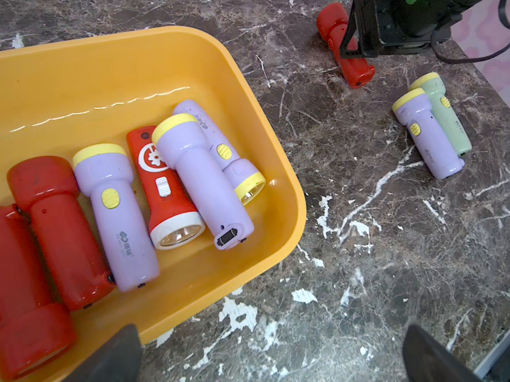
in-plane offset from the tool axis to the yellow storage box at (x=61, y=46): left by 18.4 centimeters / up by 8.3 centimeters
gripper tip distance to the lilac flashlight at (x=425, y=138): 35.8 centimeters
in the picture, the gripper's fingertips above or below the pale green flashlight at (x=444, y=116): below
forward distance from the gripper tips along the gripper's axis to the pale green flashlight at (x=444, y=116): 31.1 centimeters
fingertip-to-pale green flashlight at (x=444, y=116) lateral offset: right by 24.1 centimeters
